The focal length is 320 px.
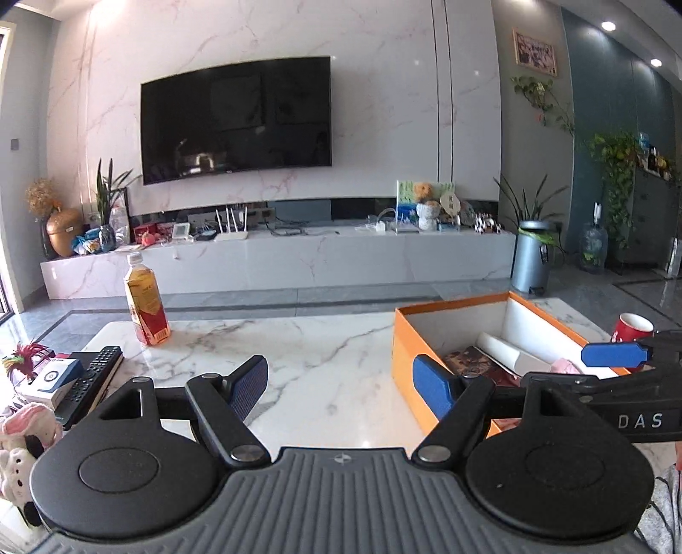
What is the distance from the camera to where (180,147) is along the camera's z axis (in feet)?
5.170

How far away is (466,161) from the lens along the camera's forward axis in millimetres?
1829

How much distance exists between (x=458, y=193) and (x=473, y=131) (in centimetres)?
43.6

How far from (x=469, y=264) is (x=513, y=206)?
21.02 inches

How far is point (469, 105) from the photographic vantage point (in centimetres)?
169.8

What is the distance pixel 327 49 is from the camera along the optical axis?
1516 mm

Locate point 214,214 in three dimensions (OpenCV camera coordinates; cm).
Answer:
(-78.0, -43.9, 182.2)

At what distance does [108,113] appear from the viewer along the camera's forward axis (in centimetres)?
147.6

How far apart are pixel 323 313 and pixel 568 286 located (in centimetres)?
163.6

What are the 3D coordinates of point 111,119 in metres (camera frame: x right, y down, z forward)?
(-1.539, -1.107, 1.499)

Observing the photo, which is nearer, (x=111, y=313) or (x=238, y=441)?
(x=238, y=441)

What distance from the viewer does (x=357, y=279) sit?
1799mm

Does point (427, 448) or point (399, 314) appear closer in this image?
point (427, 448)

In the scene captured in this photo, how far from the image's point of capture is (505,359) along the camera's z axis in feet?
1.211

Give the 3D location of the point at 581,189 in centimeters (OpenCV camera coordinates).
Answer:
(187.9, -75.2, 188.9)

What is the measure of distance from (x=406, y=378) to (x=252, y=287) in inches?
58.81

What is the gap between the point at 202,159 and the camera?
5.339ft

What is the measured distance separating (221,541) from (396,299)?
163.8cm

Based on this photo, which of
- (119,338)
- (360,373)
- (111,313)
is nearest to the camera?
(360,373)

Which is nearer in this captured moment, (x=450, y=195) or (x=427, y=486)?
(x=427, y=486)

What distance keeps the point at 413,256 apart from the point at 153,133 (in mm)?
1730

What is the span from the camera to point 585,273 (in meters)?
1.942

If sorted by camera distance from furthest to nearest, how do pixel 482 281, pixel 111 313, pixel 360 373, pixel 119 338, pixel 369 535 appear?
pixel 482 281 > pixel 111 313 > pixel 119 338 > pixel 360 373 > pixel 369 535
